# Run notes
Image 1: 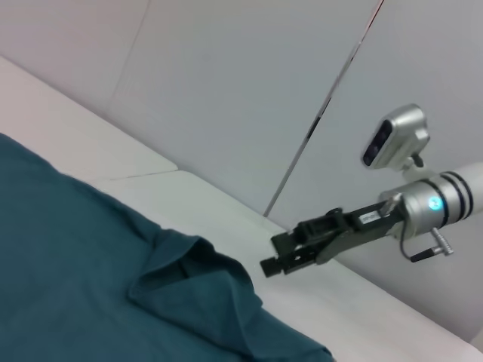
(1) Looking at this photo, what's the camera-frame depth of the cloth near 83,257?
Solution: 427 mm
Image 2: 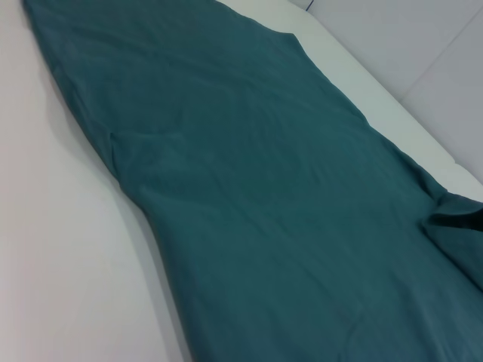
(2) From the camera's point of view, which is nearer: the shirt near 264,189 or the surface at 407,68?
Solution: the shirt near 264,189
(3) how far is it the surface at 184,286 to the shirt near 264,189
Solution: 148 mm
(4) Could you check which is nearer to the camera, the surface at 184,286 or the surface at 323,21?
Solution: the surface at 184,286
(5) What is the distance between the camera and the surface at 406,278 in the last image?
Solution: 399 mm
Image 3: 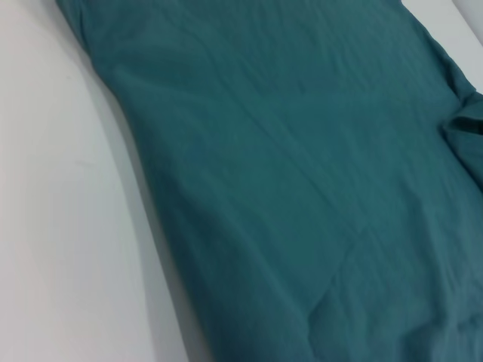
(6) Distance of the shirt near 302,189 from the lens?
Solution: 276 mm
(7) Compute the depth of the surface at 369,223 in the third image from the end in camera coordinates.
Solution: 504 mm
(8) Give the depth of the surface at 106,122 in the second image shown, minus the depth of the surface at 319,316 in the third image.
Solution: 96 mm
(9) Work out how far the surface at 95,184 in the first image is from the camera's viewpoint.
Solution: 610 mm
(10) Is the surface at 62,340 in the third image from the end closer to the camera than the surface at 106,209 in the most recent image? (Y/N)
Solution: N
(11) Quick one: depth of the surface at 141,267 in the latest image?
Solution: 196 mm
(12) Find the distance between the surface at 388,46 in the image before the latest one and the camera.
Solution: 1058 mm
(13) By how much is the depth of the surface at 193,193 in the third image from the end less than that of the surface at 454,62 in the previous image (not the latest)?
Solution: 181 mm
